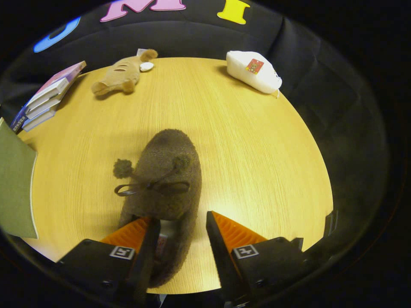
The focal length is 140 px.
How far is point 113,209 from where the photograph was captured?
0.164 meters

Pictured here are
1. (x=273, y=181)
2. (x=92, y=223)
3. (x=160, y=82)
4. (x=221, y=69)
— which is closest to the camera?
(x=92, y=223)

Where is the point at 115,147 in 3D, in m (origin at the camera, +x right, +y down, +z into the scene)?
(-0.158, -0.014, 0.213)

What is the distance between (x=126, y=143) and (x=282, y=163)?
299 mm

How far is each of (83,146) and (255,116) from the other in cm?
38.1

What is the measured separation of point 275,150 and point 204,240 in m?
0.232

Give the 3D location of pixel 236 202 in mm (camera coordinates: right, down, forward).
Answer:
(50, 85, 202)

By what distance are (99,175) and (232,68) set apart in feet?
1.422

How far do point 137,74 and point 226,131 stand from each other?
297mm

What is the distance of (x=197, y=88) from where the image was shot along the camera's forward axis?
12.63 inches

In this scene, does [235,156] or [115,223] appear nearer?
[115,223]

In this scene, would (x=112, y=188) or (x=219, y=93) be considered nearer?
(x=112, y=188)

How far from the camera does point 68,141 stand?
0.201 m

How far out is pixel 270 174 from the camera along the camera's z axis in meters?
0.236

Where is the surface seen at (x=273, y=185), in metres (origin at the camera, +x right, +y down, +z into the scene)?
(0.124, 0.061, 0.227)

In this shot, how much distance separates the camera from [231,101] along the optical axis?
1.027 feet

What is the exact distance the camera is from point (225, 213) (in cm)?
19.1

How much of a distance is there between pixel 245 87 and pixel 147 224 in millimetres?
426

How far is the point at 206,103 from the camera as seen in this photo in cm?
29.5

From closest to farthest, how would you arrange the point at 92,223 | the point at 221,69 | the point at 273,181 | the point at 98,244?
the point at 98,244 → the point at 92,223 → the point at 273,181 → the point at 221,69

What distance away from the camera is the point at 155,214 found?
0.359 ft

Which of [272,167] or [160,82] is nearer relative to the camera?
[272,167]

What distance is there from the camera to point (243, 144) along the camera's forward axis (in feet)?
0.838
